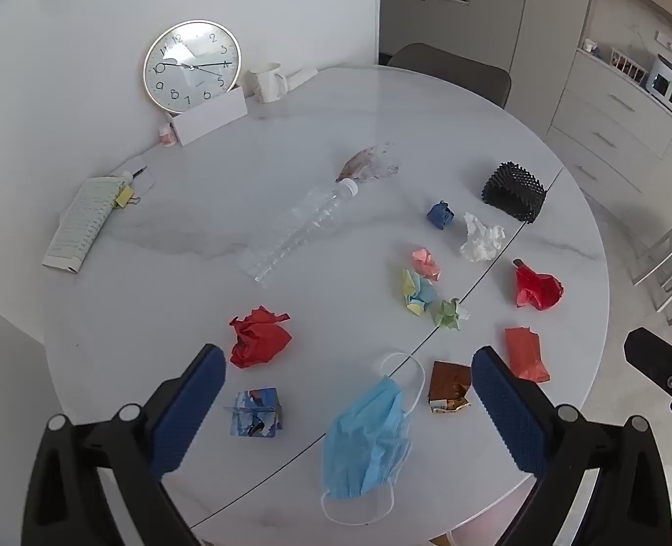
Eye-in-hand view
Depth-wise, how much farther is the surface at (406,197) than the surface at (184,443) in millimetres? 410 mm
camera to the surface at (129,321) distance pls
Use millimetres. 381 mm
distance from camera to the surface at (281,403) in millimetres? 320 mm
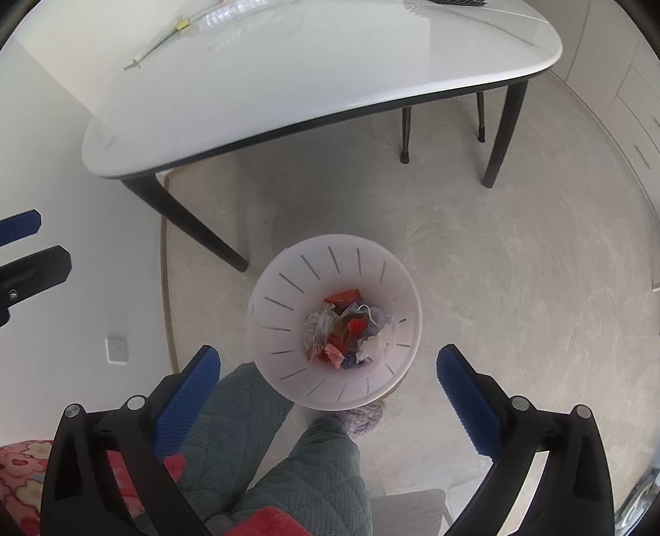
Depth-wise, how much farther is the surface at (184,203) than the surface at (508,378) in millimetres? 509 mm
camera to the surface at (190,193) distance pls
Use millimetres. 1214 mm
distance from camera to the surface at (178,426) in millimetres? 65 mm
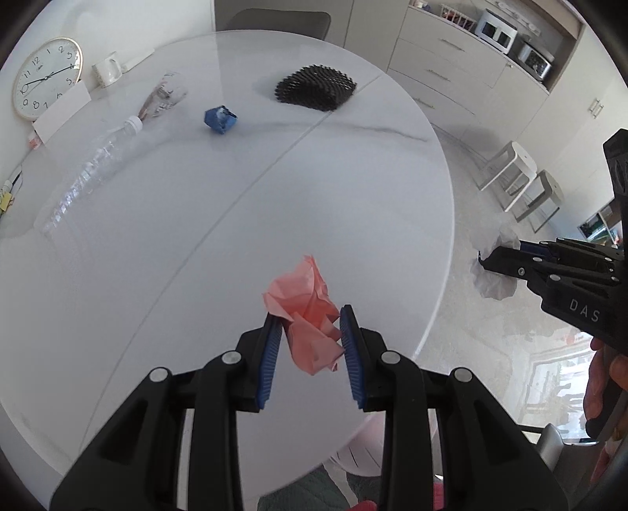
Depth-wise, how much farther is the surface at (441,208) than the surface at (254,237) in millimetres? 46 mm
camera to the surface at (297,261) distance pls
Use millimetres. 228 mm
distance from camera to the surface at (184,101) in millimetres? 327 mm
